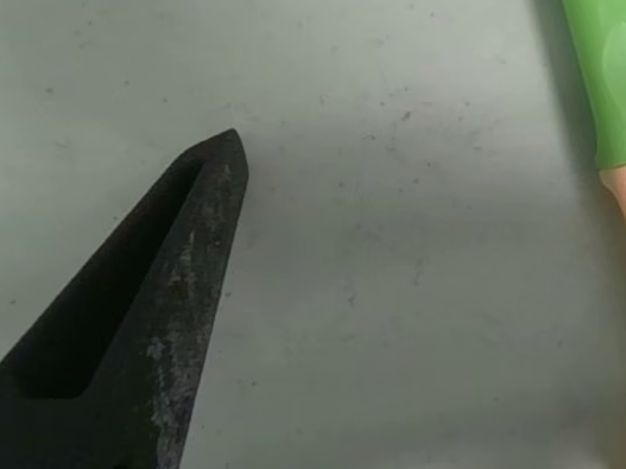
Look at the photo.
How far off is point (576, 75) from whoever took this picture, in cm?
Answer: Roughly 12.5 cm
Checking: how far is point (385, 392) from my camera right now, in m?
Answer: Roughly 0.135 m
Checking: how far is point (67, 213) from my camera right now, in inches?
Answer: Roughly 5.4 in
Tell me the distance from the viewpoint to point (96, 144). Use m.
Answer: Roughly 0.136 m
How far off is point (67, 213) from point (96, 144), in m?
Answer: Roughly 0.013 m
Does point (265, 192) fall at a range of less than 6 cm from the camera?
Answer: Nope
